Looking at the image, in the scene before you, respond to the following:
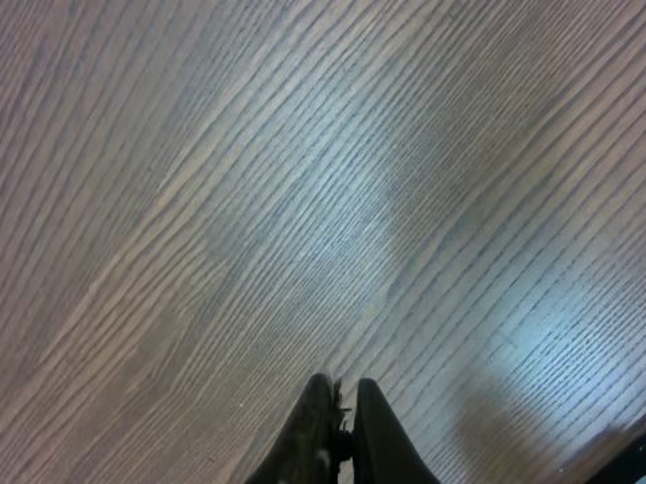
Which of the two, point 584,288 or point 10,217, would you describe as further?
point 10,217

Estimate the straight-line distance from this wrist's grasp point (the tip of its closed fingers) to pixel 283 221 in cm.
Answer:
21.3

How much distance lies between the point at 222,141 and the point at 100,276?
0.137m

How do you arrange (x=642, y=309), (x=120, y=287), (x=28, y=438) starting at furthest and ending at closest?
1. (x=28, y=438)
2. (x=120, y=287)
3. (x=642, y=309)

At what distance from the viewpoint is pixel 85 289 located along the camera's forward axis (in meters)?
0.333

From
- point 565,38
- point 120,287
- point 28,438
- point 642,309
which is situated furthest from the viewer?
point 28,438

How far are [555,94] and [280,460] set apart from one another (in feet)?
0.896

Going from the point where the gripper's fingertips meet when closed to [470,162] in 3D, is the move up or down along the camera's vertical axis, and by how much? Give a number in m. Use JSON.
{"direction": "up", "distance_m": 0.086}

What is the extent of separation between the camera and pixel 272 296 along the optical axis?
1.021 feet

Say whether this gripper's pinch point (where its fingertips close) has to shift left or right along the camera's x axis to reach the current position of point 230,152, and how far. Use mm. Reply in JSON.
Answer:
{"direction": "left", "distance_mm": 67}

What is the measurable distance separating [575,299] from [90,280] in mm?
342

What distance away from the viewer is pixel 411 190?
282mm

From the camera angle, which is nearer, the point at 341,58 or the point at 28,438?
the point at 341,58

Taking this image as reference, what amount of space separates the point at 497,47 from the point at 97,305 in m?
0.328

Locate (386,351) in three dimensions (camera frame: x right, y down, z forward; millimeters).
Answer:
(46, 77, 306)

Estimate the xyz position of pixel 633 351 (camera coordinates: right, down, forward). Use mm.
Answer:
(209, 74, 279)

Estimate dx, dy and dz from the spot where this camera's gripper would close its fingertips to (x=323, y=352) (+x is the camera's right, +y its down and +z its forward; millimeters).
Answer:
(-5, 45, 219)

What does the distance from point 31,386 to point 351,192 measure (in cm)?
29.6

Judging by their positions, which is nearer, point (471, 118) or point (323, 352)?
point (471, 118)

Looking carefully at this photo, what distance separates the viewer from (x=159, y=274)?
321 mm

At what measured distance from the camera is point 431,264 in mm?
289

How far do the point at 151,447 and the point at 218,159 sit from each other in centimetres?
23.2

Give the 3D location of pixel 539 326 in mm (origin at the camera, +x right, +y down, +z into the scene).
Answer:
(147, 57, 285)

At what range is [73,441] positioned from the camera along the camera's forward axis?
1.186 ft

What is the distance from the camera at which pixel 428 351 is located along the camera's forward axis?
11.85 inches

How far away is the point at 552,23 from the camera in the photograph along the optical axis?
9.82 inches

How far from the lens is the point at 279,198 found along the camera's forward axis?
29.7 cm
